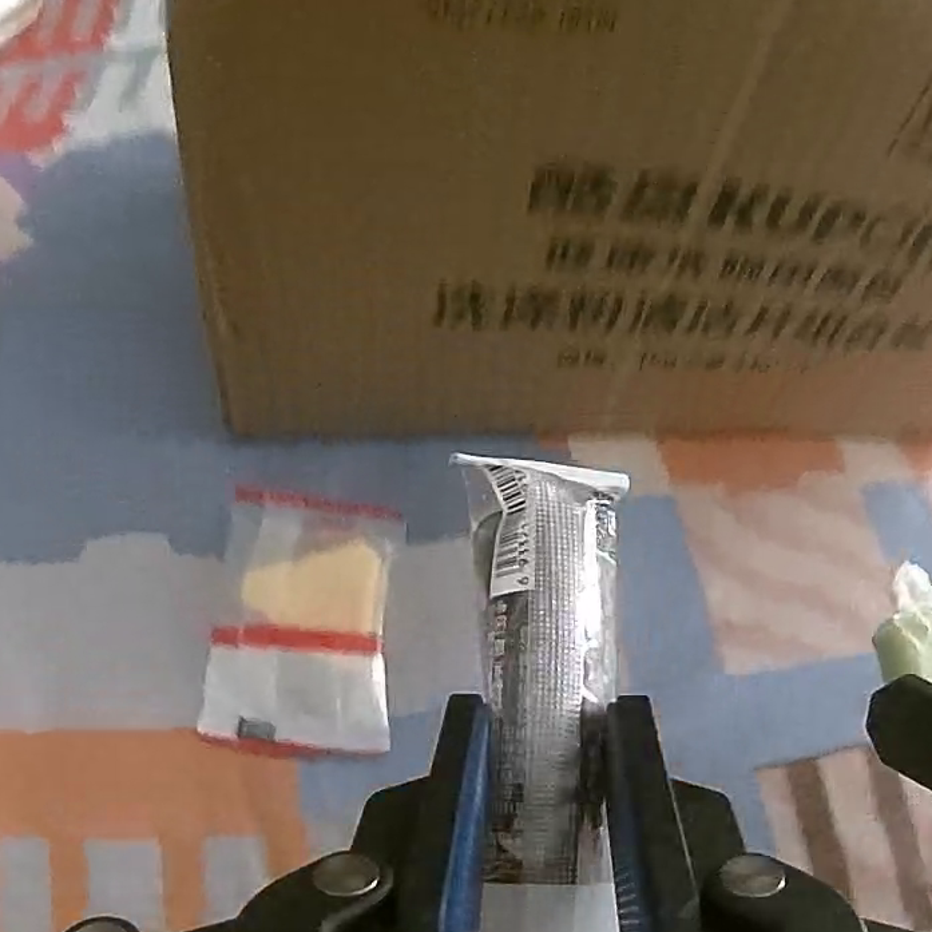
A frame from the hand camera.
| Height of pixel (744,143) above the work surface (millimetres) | 102 |
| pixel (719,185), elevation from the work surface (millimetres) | 91 |
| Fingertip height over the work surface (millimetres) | 50 |
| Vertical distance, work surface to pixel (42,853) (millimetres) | 0 |
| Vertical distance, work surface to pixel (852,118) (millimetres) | 112 |
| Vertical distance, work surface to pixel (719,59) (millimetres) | 119 |
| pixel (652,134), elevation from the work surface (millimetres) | 101 |
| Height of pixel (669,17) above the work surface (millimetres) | 126 |
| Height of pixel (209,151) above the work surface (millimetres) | 94 |
